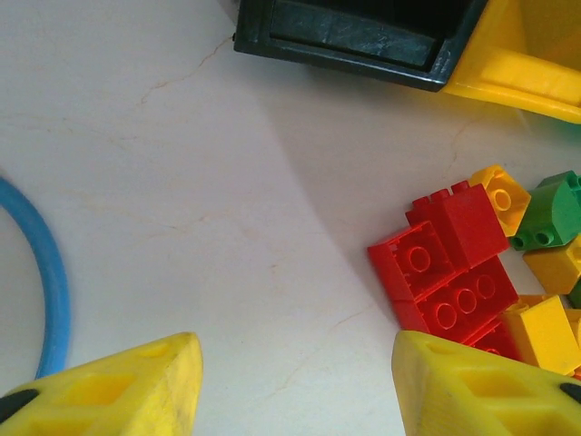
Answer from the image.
Given the spot at pixel (511, 386) and the spot at pixel (25, 213), the farther one from the lens is the spot at pixel (25, 213).
The spot at pixel (251, 53) lies at a distance from the spot at pixel (128, 329) of about 13.8 cm.
Of the spot at pixel (328, 190) and the spot at pixel (21, 343), the one with the larger depth is the spot at pixel (328, 190).
The spot at pixel (251, 53) sits 17.1 cm from the camera.
The z-distance from the camera to the spot at pixel (128, 329) is 15.3 cm.
Measured from the camera, the spot at pixel (88, 126) is 16.5 cm away.
A straight line from the spot at pixel (511, 386) to the spot at pixel (88, 126) would be 18.3 cm long.
